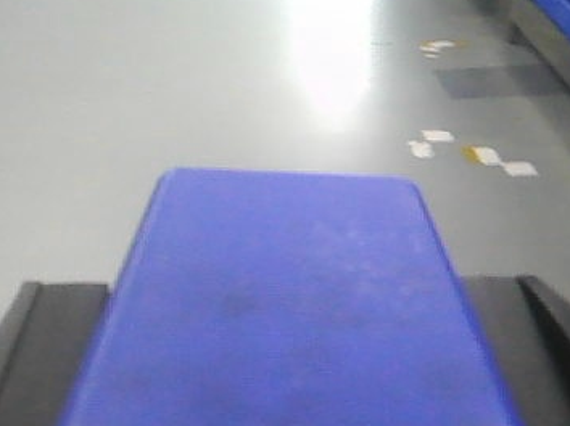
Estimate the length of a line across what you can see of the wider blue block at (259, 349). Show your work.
True size ≈ 4.1 cm
Edges: (90, 349), (487, 349)
Size in pixels = 487 − 90 = 397 px
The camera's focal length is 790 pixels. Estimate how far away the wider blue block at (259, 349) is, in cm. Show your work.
Distance = focal length × true size ÷ size in pixels = 790 × 4.1 ÷ 397 = 8.2 cm
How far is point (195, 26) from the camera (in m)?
2.488
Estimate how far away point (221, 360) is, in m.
0.081
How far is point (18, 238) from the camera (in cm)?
163.4
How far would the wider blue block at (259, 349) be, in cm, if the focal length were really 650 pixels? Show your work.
Distance = focal length × true size ÷ size in pixels = 650 × 4.1 ÷ 397 = 6.7 cm
